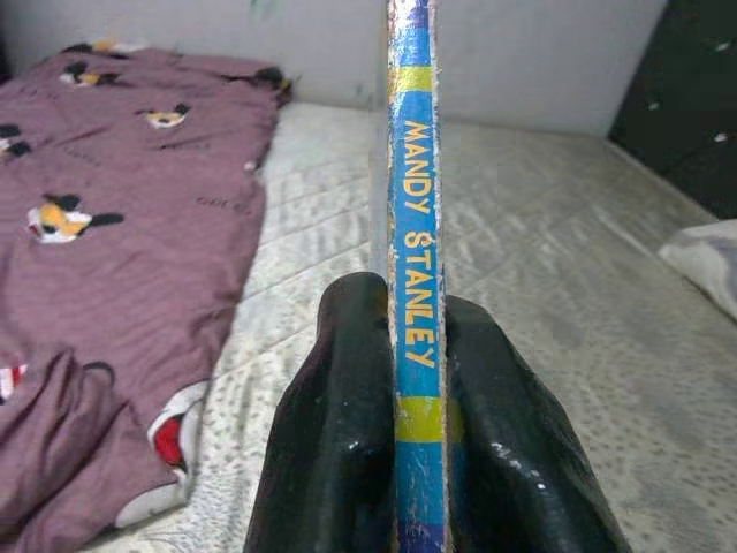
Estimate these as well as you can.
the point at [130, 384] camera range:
48.2 centimetres
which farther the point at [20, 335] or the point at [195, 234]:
the point at [195, 234]
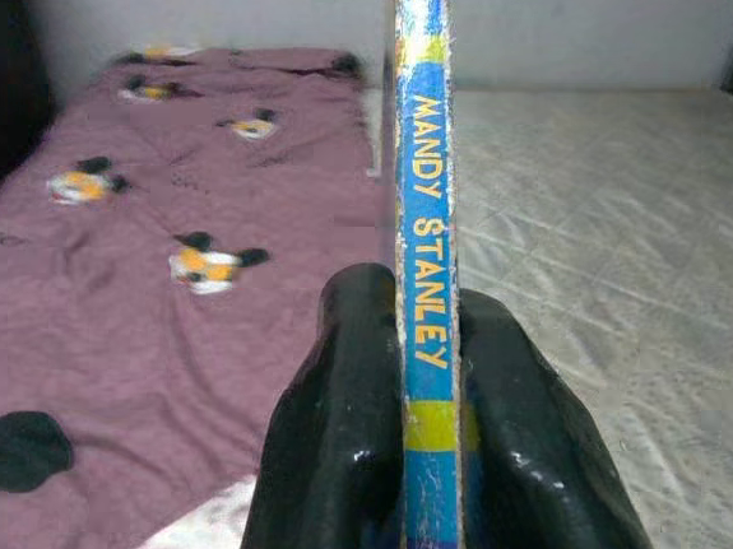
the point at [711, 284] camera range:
71.8 centimetres
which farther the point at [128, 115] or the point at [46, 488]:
the point at [128, 115]
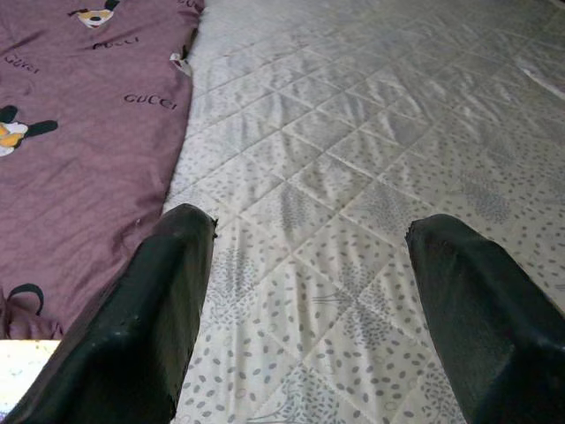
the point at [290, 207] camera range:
52.1 centimetres
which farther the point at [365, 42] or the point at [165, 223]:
the point at [365, 42]
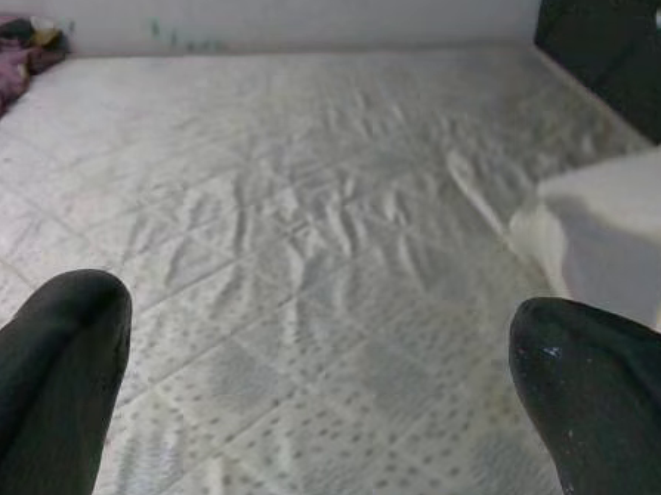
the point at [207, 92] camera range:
116.9 centimetres
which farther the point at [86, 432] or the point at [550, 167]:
the point at [550, 167]
